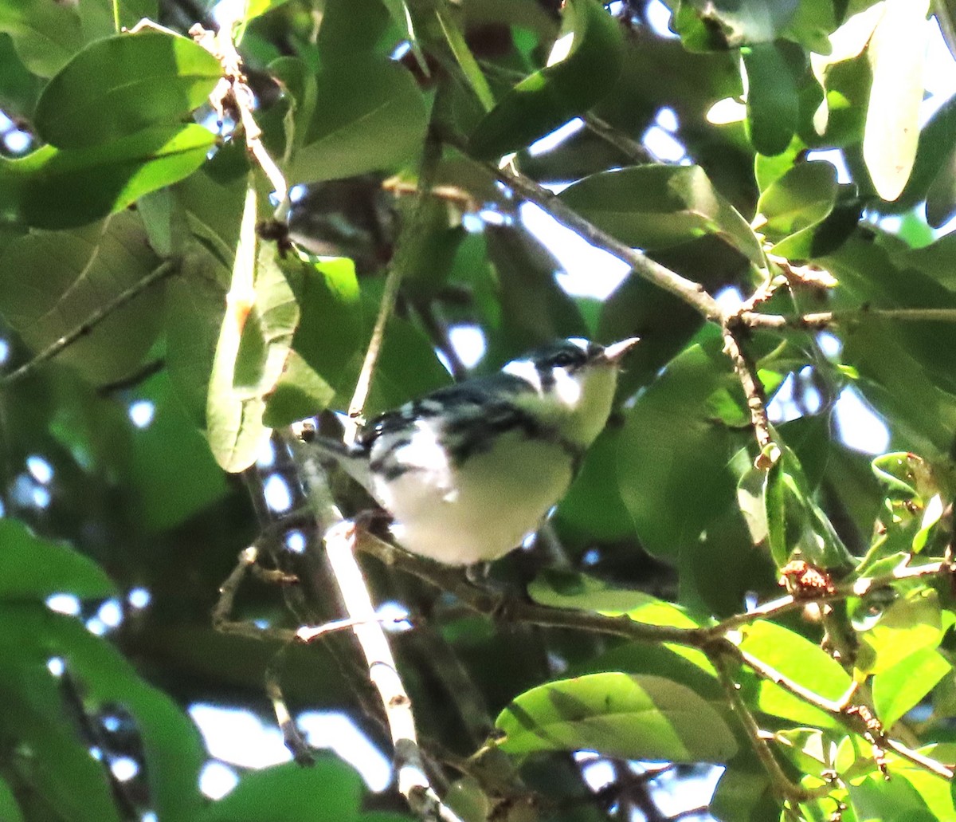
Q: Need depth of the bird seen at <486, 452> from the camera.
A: 583 millimetres
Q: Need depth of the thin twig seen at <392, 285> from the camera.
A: 508 millimetres
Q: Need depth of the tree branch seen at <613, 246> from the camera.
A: 448 millimetres
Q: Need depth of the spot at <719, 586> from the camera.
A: 476 millimetres
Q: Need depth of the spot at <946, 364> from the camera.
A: 442 millimetres
